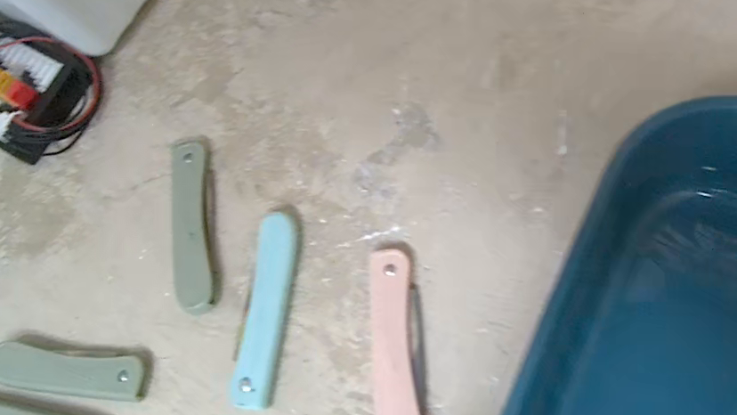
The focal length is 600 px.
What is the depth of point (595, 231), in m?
0.235
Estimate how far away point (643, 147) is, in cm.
24.8
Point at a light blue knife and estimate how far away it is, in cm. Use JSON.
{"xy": [264, 308], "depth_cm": 31.7}
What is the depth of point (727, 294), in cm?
27.4
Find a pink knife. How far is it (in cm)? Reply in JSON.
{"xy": [396, 361], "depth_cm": 29.1}
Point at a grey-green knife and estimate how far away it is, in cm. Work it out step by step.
Location: (192, 224)
Edge pixels: (187, 140), (197, 314)
Apparent size = √((197 - 187)² + (314 - 140)²) = 174 px
True size ≈ 10.0 cm
Depth = focal length · true size / apparent size = 600 · 10.0 / 174 = 34.5 cm
